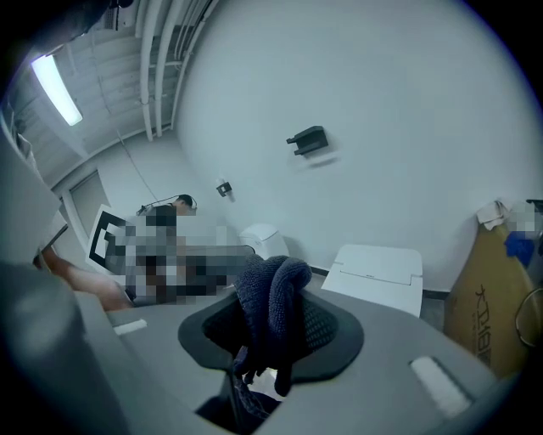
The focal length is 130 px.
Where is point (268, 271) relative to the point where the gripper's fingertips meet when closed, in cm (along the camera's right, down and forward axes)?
(0.5, -1.7, -1.8)

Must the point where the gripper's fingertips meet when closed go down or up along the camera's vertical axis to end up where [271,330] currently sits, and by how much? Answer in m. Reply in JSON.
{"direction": "down", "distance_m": 0.019}

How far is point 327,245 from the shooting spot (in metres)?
0.918

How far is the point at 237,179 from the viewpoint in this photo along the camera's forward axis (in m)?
1.238

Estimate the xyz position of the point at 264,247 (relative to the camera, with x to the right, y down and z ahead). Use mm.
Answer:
(-53, 187, 886)

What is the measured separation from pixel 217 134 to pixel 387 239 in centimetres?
158.3

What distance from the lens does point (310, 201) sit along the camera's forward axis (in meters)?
0.813

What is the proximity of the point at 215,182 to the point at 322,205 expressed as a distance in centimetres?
145.8

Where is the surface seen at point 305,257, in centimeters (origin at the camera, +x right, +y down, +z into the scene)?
(32.1, 35.6, 119.1)

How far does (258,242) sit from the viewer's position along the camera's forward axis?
938mm

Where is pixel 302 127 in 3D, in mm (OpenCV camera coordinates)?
(162, -498, 578)

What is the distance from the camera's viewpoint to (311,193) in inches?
30.55

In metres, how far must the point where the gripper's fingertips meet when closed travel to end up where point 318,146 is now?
0.626

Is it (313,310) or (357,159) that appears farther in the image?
(357,159)

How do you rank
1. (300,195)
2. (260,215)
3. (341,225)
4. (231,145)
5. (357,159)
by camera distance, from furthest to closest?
(260,215)
(231,145)
(300,195)
(341,225)
(357,159)

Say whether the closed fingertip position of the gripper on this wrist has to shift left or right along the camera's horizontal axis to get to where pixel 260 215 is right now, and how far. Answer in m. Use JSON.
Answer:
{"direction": "left", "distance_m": 0.115}

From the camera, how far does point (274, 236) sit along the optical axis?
3.006ft

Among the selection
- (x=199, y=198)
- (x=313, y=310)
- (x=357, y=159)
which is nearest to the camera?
(x=313, y=310)

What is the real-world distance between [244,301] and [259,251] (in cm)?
92.4

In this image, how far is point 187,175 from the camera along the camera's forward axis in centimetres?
204.2

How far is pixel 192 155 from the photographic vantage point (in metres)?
1.713

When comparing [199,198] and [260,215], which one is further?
[199,198]

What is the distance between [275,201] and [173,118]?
7.434ft

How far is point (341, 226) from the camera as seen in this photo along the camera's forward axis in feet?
2.459

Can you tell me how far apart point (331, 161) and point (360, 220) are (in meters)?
0.366

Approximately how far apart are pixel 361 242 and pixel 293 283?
827mm

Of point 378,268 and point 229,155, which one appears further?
point 229,155
